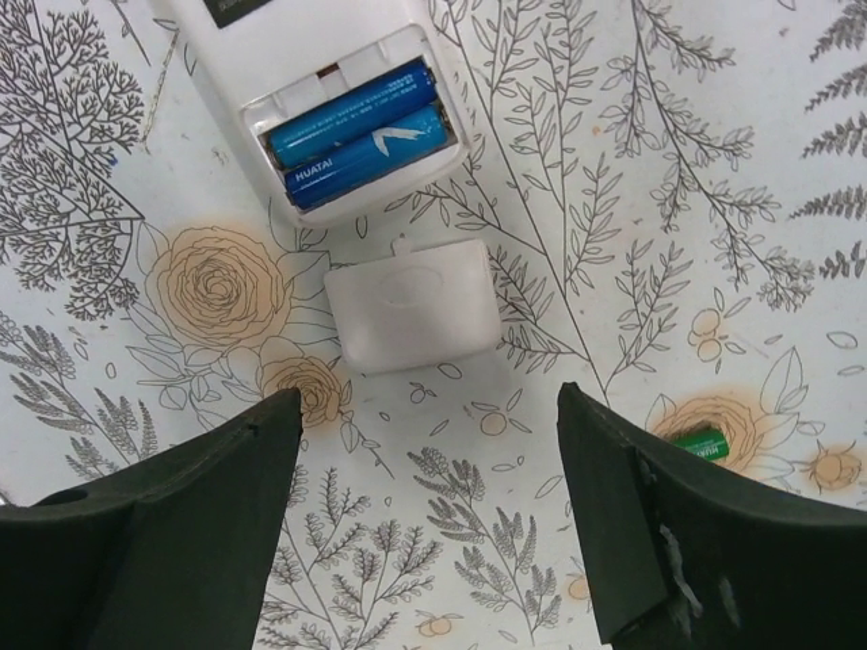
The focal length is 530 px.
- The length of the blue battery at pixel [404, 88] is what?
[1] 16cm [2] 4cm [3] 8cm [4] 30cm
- 2
